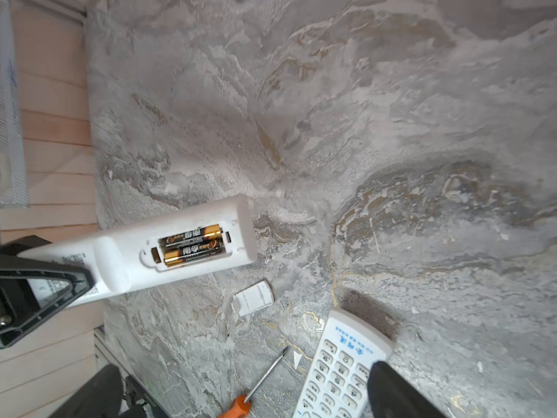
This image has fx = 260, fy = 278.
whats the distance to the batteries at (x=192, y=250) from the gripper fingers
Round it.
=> 11 centimetres.
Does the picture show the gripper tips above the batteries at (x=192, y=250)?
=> No.
